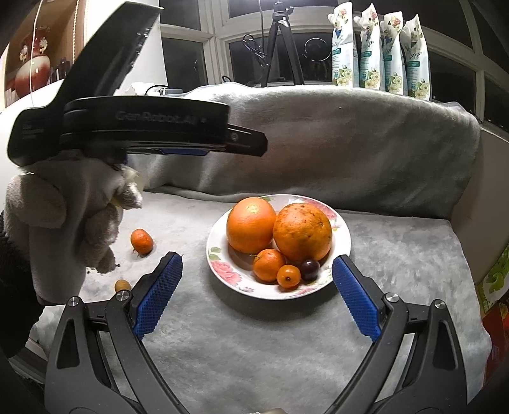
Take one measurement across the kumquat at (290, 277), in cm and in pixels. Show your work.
Real span ≈ 2.4 cm
Opposite edges: (276, 277), (301, 277)
Span in the image = 301 - 276 = 25 px
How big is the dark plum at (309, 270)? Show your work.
Real span ≈ 2.1 cm
Opposite edges: (300, 273), (320, 267)
Span in the image = sqrt((320 - 300)^2 + (273 - 267)^2) = 21 px
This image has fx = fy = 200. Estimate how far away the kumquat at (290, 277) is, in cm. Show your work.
Depth = focal length * real span / span in the image = 200 * 2.4 / 25 = 19.2 cm
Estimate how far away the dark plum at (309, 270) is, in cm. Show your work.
Depth = focal length * real span / span in the image = 200 * 2.1 / 21 = 20.0 cm
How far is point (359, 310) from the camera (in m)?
0.074
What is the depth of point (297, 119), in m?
0.261
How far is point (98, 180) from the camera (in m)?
0.086
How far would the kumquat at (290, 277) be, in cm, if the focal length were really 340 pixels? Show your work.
Depth = focal length * real span / span in the image = 340 * 2.4 / 25 = 32.6 cm
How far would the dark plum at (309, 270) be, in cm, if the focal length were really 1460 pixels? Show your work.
Depth = focal length * real span / span in the image = 1460 * 2.1 / 21 = 146.0 cm
